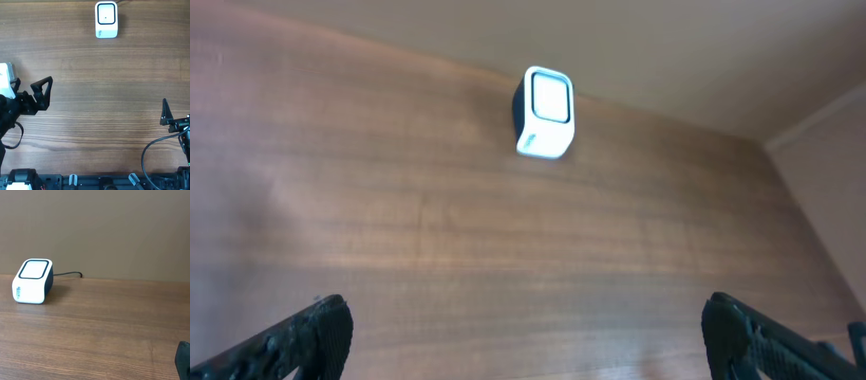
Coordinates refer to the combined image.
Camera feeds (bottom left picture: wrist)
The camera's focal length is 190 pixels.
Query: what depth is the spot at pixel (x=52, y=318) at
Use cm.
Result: 43.4
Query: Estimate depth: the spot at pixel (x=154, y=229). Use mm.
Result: 544
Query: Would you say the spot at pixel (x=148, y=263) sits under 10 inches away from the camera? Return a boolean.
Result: False
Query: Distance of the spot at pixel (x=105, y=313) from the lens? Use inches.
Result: 17.8
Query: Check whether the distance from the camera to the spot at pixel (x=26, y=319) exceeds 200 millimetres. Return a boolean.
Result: True
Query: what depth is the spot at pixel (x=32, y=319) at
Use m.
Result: 0.429
